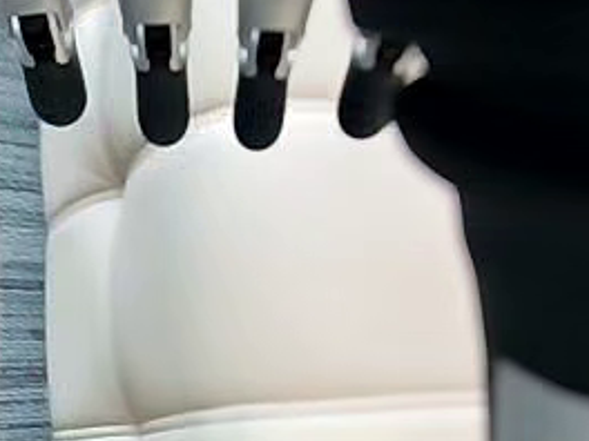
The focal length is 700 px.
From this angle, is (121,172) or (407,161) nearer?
(407,161)

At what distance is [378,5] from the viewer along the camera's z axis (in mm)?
64

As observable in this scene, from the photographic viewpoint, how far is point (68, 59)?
0.17 m

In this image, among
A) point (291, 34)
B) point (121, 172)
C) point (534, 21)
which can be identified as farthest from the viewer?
point (121, 172)

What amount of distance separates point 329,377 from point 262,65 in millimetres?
228

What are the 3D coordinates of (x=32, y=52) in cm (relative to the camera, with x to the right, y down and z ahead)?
(-6.0, -3.8, 16.0)

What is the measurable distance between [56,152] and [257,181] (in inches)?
13.46

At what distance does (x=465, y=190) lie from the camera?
6.4 cm

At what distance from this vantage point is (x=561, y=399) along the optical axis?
6.4 centimetres

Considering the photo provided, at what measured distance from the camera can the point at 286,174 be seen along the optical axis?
39.5 cm

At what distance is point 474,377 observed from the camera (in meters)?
0.38

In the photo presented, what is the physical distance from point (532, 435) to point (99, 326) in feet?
1.71

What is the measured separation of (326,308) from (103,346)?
246 millimetres

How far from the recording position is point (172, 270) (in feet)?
1.47

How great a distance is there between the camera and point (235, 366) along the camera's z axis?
15.29 inches

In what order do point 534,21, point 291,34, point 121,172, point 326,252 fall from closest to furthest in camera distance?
point 534,21
point 291,34
point 326,252
point 121,172

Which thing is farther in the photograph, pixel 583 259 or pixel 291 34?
pixel 291 34

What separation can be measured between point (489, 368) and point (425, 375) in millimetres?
307

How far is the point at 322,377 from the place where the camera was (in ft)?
1.19

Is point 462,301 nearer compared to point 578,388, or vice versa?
point 578,388

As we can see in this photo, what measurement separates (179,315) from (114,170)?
18.0 centimetres

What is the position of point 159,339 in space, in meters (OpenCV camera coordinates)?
(-0.090, 0.080, 0.459)

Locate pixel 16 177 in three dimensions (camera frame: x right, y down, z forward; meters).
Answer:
(-0.274, -0.042, 0.682)
